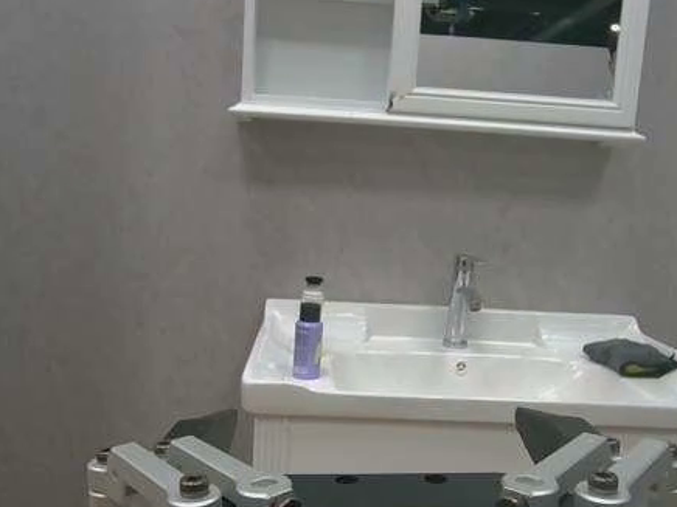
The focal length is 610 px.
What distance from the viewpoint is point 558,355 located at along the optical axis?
1.213 m

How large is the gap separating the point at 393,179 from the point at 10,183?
780mm

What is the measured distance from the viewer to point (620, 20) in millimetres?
1163

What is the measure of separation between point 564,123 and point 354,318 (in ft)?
1.845

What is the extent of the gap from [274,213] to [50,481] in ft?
2.556

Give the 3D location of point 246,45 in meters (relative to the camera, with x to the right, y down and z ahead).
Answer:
(-0.169, -0.380, 1.137)

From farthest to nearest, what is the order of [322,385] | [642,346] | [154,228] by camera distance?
[154,228] → [642,346] → [322,385]

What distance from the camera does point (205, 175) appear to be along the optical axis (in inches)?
49.50

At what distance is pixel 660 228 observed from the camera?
1.301 meters

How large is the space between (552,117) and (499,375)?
502mm

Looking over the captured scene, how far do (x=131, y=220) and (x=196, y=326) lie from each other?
0.256 meters

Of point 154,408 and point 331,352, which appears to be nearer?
point 331,352

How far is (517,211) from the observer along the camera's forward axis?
1289mm

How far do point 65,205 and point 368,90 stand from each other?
2.158ft

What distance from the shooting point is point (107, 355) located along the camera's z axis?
4.260 feet

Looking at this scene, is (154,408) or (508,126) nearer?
(508,126)

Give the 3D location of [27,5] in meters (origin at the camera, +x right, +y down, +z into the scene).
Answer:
(-0.605, -0.483, 1.209)

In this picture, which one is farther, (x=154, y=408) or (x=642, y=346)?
(x=154, y=408)

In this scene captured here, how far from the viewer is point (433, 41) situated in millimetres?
1177

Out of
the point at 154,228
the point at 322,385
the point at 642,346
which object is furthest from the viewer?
the point at 154,228

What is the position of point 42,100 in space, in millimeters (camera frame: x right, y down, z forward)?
(-588, -305, 1231)

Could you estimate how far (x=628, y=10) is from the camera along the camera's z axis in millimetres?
1148

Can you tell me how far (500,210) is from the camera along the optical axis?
4.222 feet
